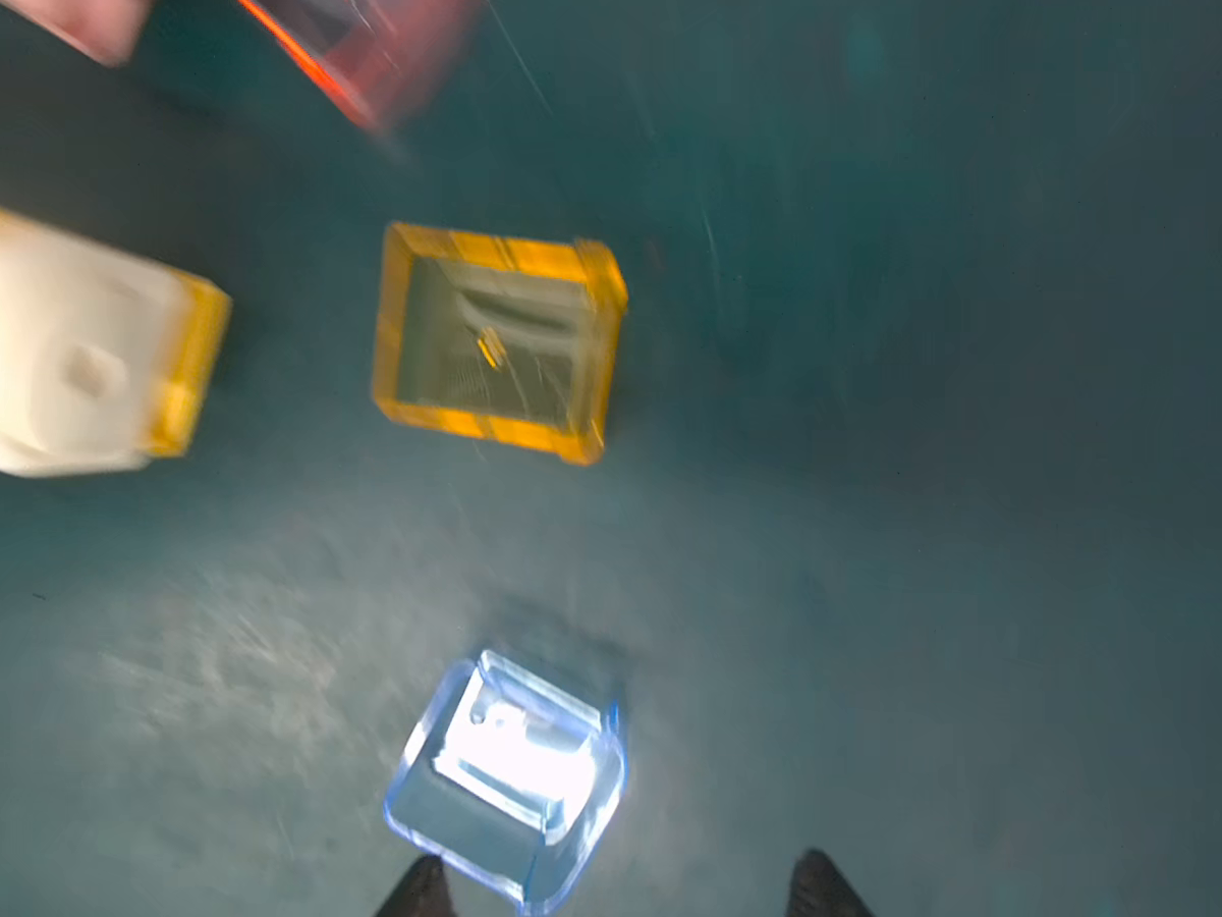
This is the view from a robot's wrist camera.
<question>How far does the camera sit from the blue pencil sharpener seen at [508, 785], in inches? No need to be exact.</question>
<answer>Depth: 9 inches.</answer>
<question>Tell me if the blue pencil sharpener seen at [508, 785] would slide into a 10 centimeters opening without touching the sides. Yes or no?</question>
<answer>Yes.</answer>
